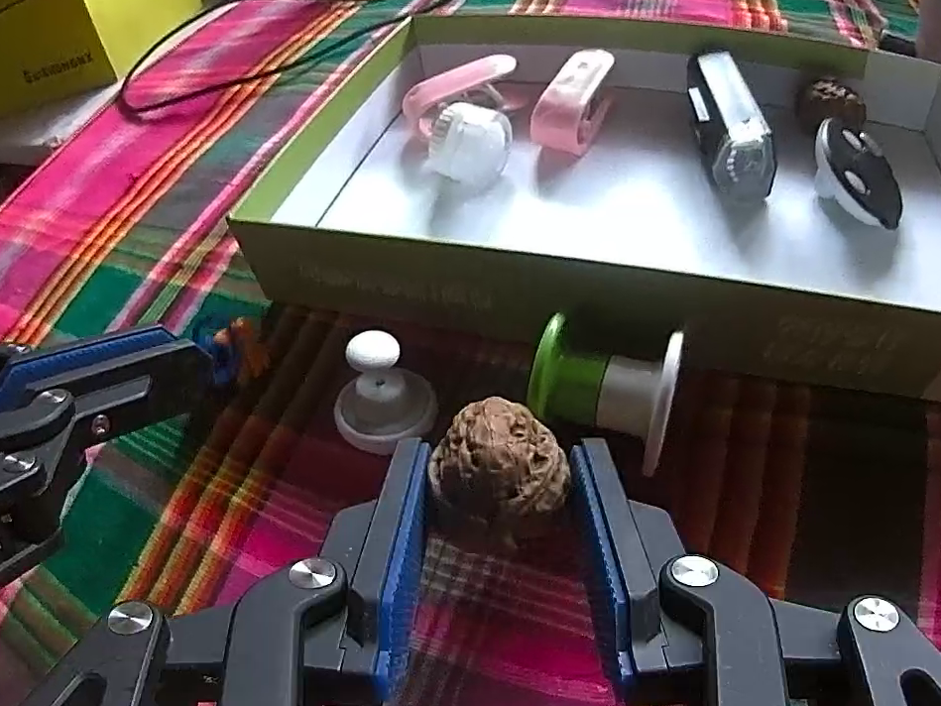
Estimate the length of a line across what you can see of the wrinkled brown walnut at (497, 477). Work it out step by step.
Physical size: about 2.7 cm
Edges: (476, 543), (522, 406)
Size in pixels = sqrt((522 - 476)^2 + (543 - 406)^2) = 145 px
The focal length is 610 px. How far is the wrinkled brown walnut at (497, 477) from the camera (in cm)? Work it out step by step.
Distance from the camera = focal length * physical size / size in pixels = 610 * 2.7 / 145 = 11.4 cm
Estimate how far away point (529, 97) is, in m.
0.243
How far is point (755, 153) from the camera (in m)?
0.181
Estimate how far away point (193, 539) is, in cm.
14.1
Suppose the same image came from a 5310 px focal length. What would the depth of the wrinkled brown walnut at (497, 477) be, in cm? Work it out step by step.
Distance from the camera = focal length * physical size / size in pixels = 5310 * 2.7 / 145 = 98.9 cm
